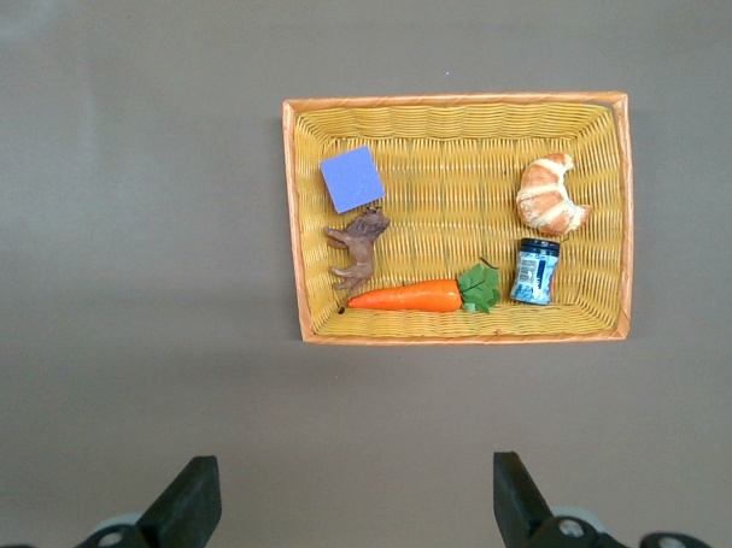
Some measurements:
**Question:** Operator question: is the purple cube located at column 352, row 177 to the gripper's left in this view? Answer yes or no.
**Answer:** yes

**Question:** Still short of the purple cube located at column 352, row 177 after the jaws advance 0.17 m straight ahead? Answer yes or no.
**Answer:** yes

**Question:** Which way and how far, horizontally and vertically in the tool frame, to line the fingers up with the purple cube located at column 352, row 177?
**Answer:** left: 0.027 m, up: 0.145 m

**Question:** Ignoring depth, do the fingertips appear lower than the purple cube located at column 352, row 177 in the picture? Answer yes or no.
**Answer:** yes

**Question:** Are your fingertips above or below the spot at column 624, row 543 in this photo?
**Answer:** above

